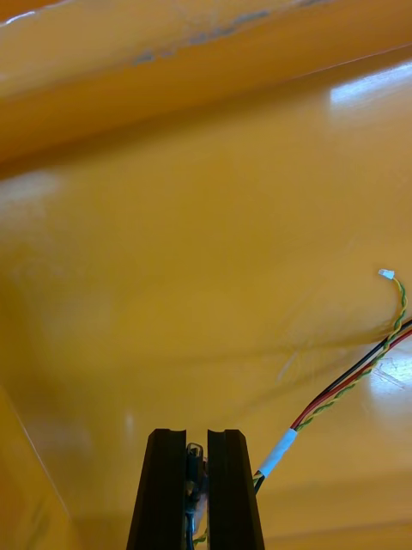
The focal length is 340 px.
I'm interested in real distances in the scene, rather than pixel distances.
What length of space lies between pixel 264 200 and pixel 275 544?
228mm

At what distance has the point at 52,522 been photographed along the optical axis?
0.707ft

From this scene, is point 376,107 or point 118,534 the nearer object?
point 376,107

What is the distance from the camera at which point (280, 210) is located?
15.5 centimetres

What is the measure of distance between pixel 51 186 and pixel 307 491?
0.23 meters

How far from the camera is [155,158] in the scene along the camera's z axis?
0.15m

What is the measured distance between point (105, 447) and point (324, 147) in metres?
0.20

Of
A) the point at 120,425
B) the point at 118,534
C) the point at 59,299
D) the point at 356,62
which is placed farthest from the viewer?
the point at 118,534

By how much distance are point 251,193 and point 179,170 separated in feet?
0.11

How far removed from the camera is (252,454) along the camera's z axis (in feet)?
0.66

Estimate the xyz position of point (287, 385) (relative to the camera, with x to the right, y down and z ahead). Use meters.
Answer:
(0.049, 0.061, 0.186)

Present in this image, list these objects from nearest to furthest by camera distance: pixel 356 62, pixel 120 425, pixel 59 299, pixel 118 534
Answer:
1. pixel 356 62
2. pixel 59 299
3. pixel 120 425
4. pixel 118 534

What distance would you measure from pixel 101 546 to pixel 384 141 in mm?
301

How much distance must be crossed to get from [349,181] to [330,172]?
1.0 centimetres

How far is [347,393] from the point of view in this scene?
0.19 meters

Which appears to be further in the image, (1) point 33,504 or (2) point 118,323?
(1) point 33,504

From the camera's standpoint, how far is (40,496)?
0.21 metres

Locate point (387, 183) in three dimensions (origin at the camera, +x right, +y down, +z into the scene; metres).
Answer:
(0.084, -0.041, 0.150)

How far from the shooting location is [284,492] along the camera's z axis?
8.33 inches

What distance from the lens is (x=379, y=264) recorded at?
162mm

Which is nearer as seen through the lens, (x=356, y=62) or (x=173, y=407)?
(x=356, y=62)

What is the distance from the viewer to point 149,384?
0.619 feet

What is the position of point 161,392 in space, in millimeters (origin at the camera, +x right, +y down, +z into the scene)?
(-21, 66, 190)
